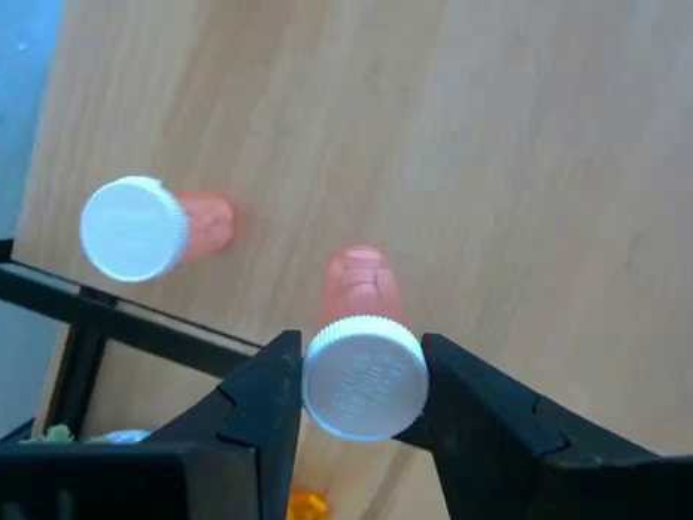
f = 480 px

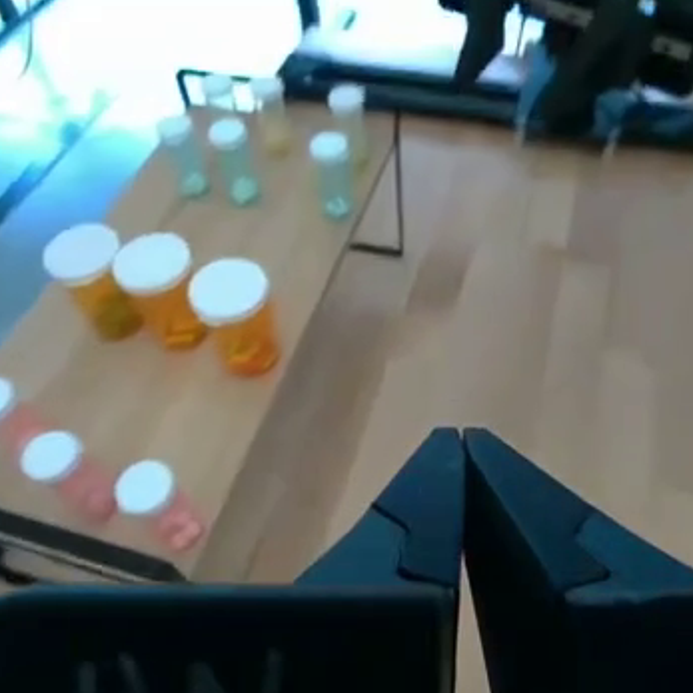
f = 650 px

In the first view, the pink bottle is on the left.
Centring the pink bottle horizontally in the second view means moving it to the right.
